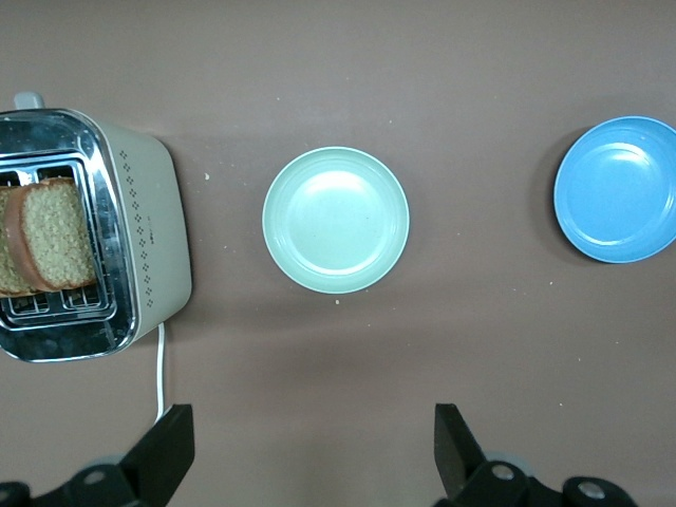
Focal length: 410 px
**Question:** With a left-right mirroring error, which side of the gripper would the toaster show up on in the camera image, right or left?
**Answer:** right

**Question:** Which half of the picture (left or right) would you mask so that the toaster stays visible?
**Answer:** right

